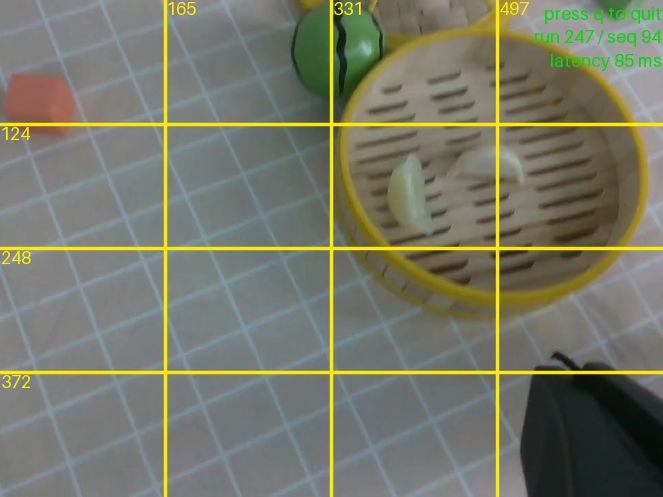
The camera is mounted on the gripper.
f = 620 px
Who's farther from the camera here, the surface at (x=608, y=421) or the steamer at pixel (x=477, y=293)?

The steamer at pixel (x=477, y=293)

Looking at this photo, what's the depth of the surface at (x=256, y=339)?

About 45.7 cm

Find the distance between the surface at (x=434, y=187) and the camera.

About 46.5 cm

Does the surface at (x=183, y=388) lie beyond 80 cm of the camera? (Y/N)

N

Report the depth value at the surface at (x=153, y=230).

About 47.8 cm

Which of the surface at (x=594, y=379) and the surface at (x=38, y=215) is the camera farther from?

The surface at (x=38, y=215)

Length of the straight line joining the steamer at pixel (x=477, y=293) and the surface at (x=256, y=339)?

About 16.3 cm

